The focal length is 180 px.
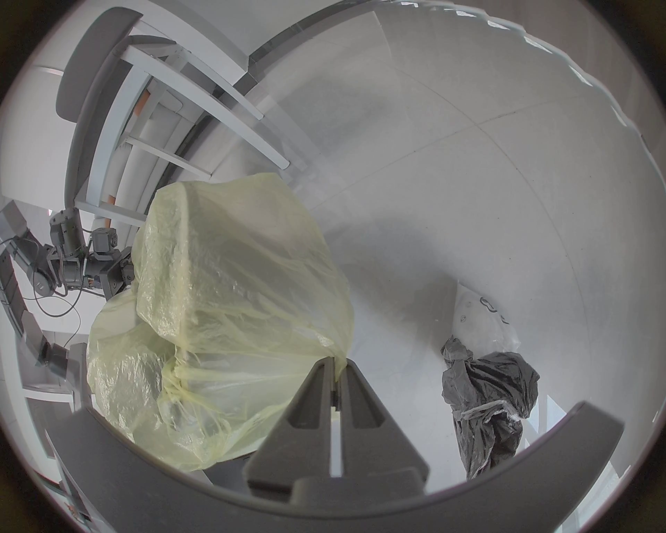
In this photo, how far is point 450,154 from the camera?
0.771 feet

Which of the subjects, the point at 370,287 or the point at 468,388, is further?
the point at 370,287

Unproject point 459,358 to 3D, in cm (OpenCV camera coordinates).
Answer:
(12.0, 8.6, 13.5)

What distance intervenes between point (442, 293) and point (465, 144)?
0.255 m

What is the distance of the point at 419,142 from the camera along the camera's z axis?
26.2cm

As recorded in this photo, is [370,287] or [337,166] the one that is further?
[337,166]

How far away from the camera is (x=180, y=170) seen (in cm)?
102.8

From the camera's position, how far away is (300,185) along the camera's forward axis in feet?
1.220

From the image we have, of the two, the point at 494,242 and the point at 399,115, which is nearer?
the point at 494,242

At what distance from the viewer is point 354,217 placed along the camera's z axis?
0.991ft

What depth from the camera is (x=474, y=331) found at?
0.516ft

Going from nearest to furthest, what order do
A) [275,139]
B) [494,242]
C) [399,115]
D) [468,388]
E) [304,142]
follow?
1. [468,388]
2. [494,242]
3. [399,115]
4. [304,142]
5. [275,139]

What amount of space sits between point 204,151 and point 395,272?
4.074ft

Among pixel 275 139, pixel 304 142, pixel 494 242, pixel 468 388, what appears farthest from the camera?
pixel 275 139

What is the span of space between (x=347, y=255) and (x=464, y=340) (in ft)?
0.682

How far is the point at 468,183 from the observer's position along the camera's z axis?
22.0cm

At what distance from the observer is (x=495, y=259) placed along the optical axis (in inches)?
7.63

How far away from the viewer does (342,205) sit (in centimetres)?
31.6

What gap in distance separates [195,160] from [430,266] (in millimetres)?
1384

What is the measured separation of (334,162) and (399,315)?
31.4cm

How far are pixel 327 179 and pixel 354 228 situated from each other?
12.7 cm

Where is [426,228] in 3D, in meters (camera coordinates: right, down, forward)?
(0.140, -0.057, 0.245)

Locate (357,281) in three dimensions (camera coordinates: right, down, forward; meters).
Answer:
(0.040, 0.023, 0.284)
